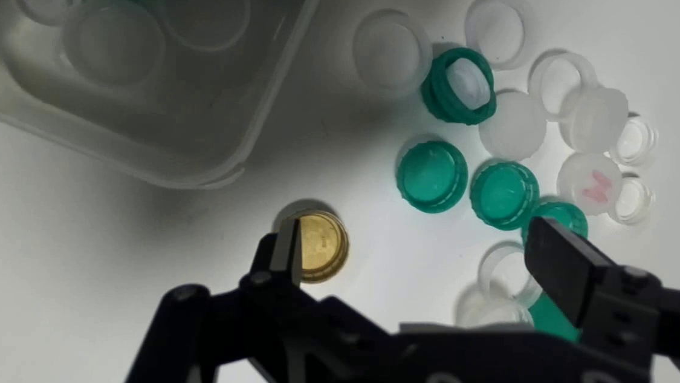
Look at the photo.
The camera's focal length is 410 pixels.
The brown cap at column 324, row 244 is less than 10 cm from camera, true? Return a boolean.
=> false
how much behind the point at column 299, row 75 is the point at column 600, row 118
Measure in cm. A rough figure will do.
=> approximately 4 cm
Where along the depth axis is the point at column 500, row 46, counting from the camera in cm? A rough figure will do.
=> approximately 24 cm
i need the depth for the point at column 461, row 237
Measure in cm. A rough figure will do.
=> approximately 25 cm
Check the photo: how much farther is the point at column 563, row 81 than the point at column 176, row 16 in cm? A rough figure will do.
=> approximately 6 cm
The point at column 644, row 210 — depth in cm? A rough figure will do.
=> approximately 28 cm
